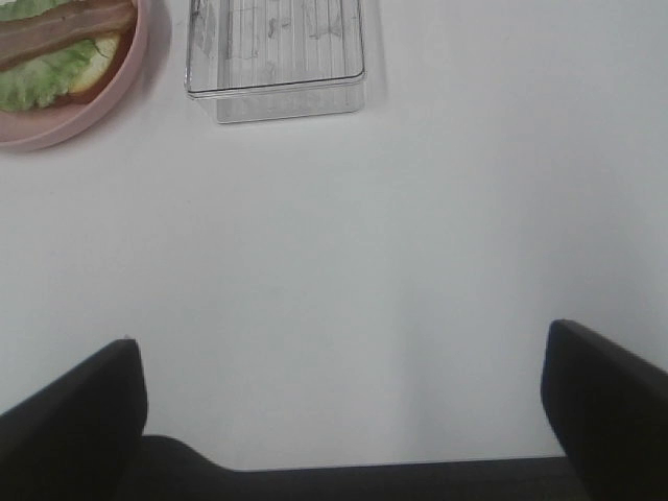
Robot, is the plate seen at column 26, row 130 under 70 cm from your finger tips? (Y/N)
Y.

Robot, is the bacon seen at column 31, row 37 under 19 cm from your finger tips? (Y/N)
N.

